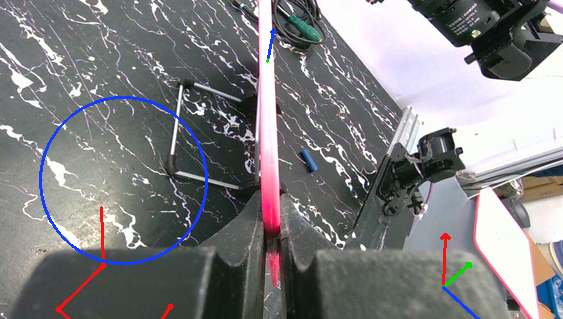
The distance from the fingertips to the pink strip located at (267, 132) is 2 inches.
